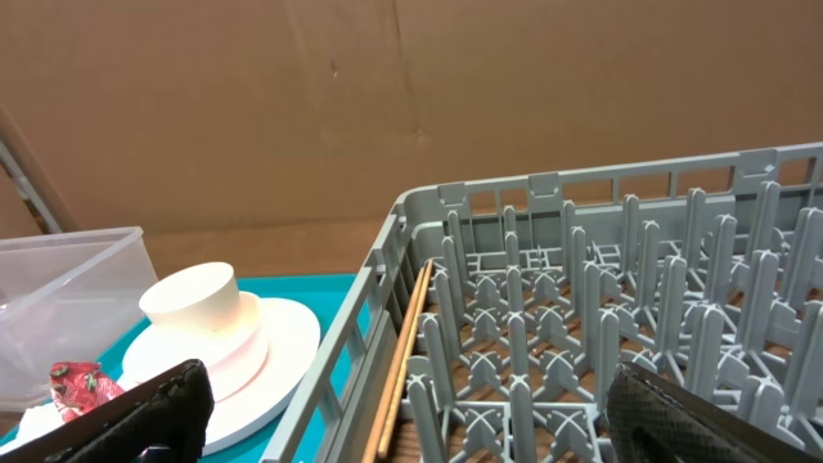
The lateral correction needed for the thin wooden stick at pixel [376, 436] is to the left.
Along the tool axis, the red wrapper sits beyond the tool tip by 7 inches.
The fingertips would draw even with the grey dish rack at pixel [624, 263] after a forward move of 11 inches.
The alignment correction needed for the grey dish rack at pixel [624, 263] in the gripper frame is 8 inches to the right and 5 inches down.
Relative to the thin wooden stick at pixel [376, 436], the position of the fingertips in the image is higher.
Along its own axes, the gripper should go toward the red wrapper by 10 inches to the left and 7 inches down.
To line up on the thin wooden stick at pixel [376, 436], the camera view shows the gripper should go down.
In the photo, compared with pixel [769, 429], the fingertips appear higher.
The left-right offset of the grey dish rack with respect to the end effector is 8 inches to the right.
